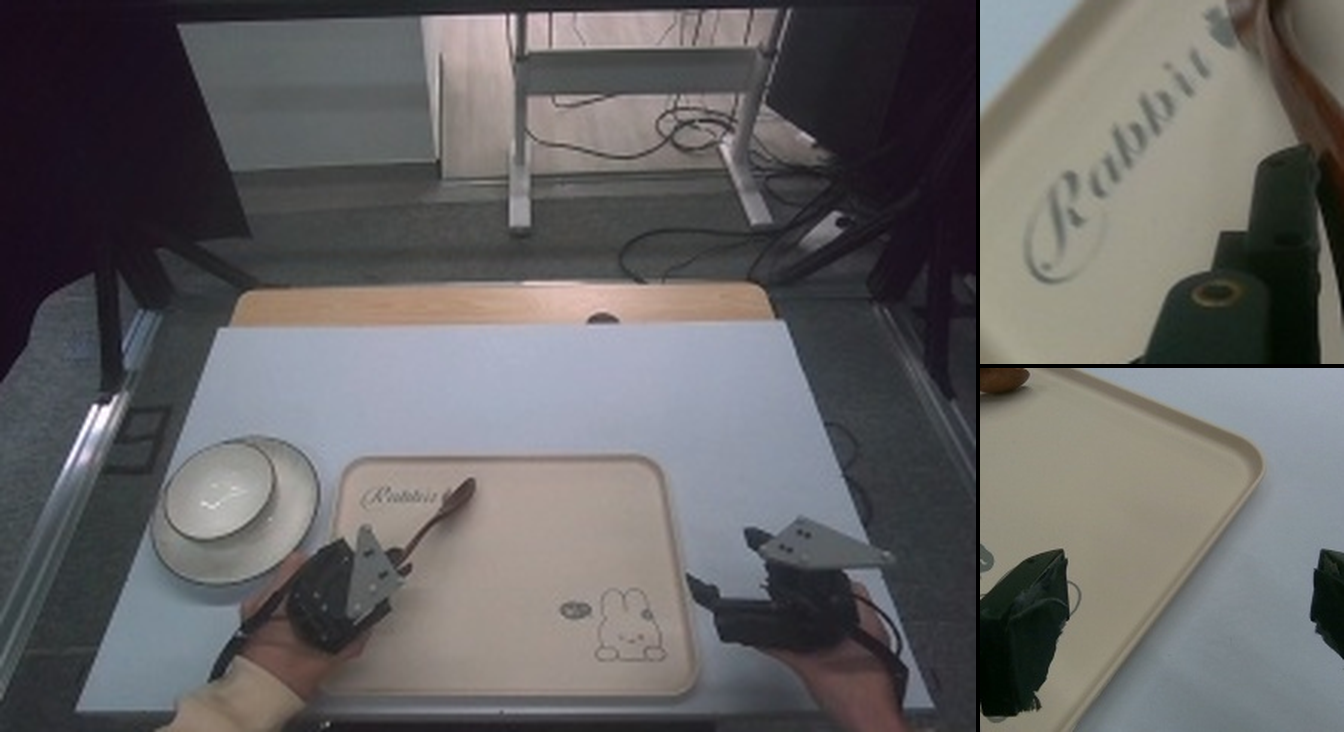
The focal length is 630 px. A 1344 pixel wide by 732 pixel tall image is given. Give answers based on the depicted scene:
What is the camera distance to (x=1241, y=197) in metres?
0.175

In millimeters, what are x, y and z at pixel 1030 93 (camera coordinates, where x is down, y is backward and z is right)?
(-30, -233, -43)

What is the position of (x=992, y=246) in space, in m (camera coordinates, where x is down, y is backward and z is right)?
(0.021, -0.216, -0.052)

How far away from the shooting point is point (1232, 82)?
0.196 m

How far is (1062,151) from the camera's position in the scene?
21.9 cm

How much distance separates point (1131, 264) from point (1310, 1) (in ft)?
0.320

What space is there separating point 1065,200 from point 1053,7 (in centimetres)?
9.3

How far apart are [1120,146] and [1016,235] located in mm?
43

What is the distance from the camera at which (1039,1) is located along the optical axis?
0.270 meters

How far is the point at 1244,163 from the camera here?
0.180 metres

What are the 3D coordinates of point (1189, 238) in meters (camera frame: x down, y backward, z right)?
(0.016, -0.178, 0.008)

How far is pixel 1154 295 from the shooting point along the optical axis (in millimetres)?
176

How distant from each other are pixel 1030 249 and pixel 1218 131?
6.9 cm

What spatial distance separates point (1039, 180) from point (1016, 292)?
38 mm

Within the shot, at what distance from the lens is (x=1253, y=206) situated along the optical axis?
0.095m

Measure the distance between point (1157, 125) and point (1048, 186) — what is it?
1.63 inches

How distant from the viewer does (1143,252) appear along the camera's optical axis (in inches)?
7.24

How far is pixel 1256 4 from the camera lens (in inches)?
7.17
